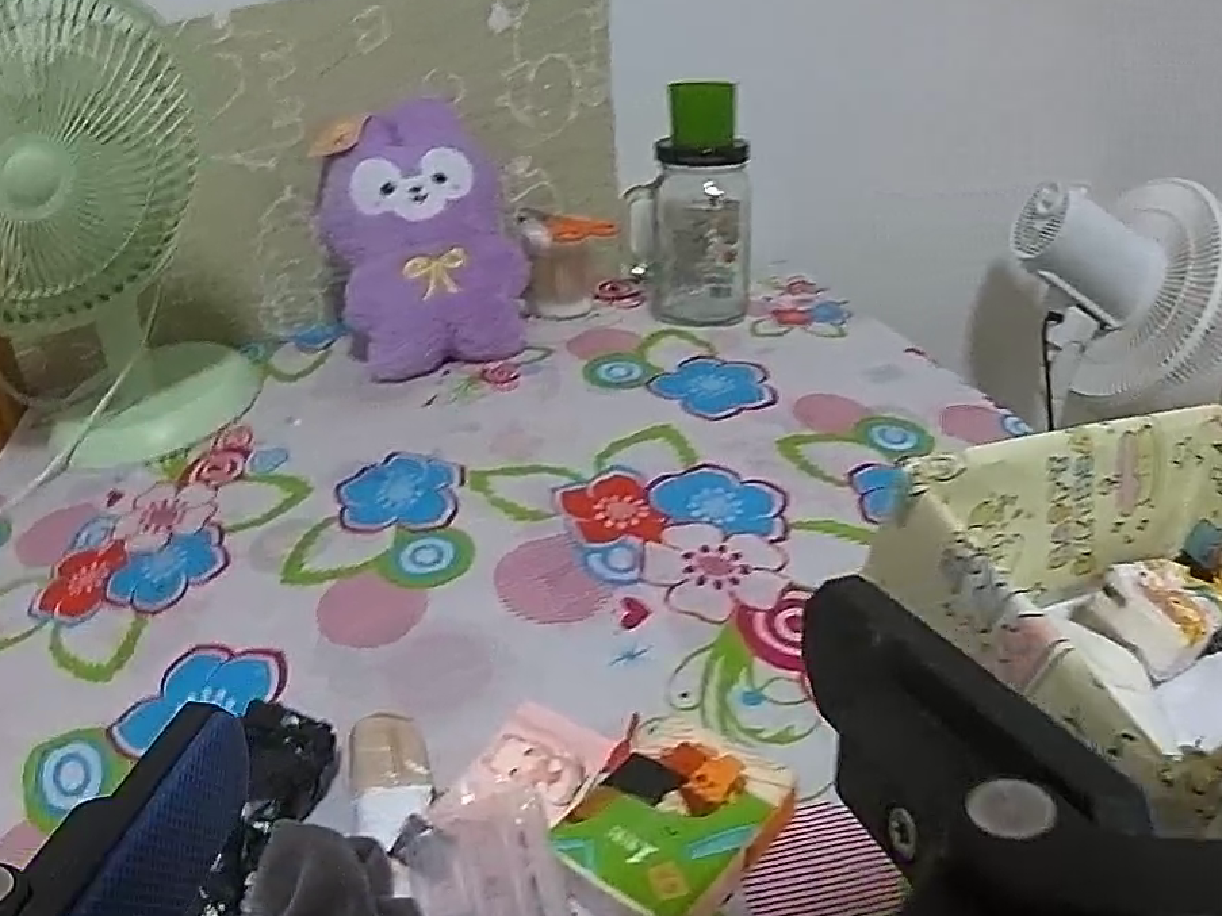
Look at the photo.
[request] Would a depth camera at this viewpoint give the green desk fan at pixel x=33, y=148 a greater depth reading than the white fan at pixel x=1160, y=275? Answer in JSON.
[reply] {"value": "no"}
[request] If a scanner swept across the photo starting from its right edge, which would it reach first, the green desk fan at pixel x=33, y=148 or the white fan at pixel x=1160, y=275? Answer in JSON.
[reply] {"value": "the white fan"}
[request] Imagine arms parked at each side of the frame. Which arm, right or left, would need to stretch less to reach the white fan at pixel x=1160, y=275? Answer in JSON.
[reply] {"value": "right"}
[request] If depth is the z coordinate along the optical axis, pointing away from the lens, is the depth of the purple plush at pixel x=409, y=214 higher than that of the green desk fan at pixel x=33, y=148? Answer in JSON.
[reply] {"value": "yes"}
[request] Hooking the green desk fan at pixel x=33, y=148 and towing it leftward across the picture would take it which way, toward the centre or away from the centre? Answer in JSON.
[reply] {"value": "away from the centre"}
